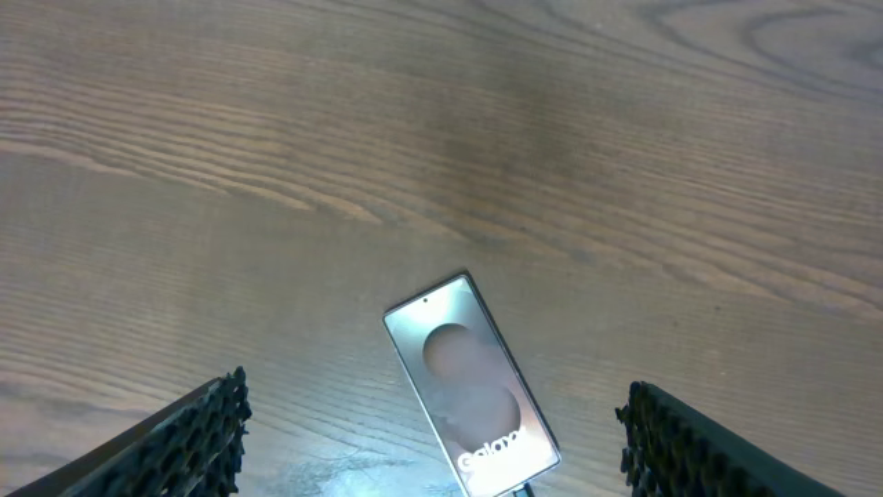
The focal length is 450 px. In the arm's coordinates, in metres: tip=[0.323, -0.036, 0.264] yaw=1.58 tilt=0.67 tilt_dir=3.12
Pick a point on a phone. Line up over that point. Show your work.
Phone: at (494, 436)
Going straight down, the gripper lands at: (435, 361)
Gap right in the picture ≈ 0.047 m
Gap up in the picture ≈ -0.056 m
Picture right, in the arm's axes = (cos(yaw), sin(yaw)) = (cos(1.58), sin(1.58)) = (-0.009, 1.000)
Picture up, in the arm's axes = (-sin(yaw), cos(yaw)) = (-1.000, -0.009)
Move = gap right × picture right + gap up × picture up = 0.047 × (-0.009, 1.000) + (-0.056) × (-1.000, -0.009) = (0.056, 0.048) m
New position = tip + move = (0.323, -0.036) + (0.056, 0.048) = (0.379, 0.012) m
Length of the move = √(0.056² + 0.048²) = 0.074 m
Lined up already (within 0.02 m)? 0.074 ≥ 0.02, so no
